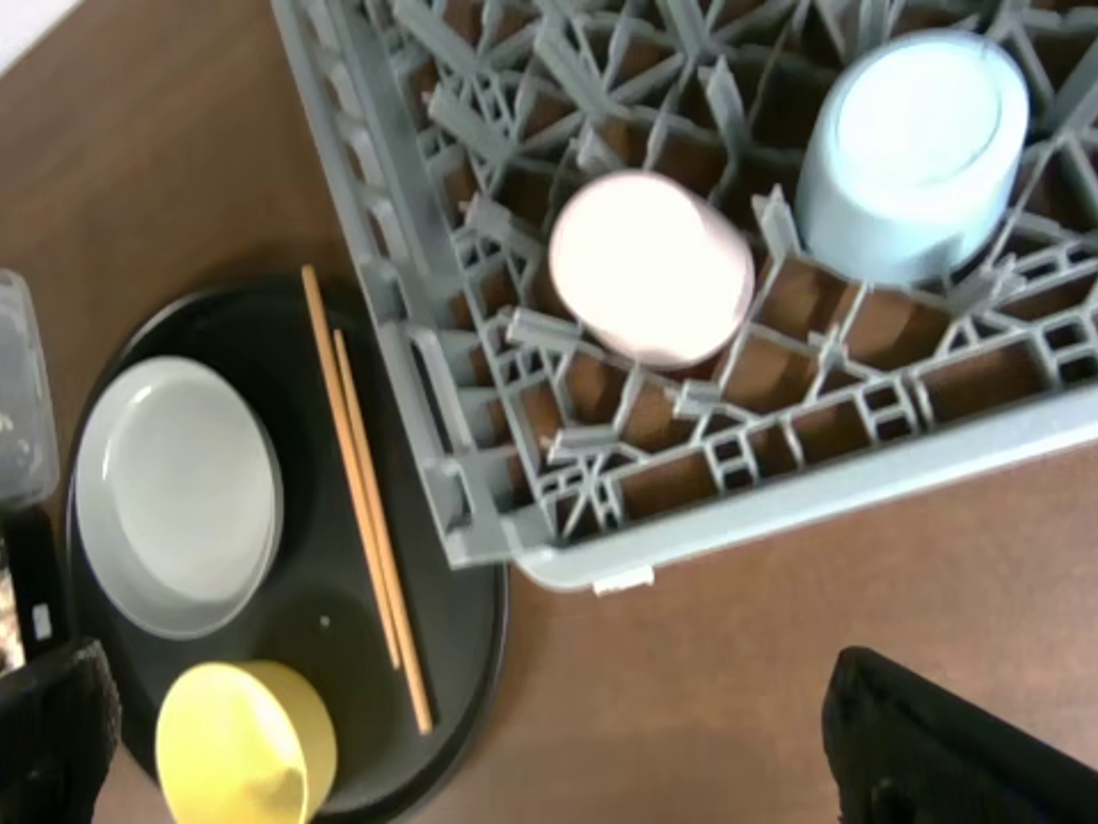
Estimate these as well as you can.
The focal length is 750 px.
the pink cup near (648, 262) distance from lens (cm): 27
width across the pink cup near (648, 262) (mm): 61
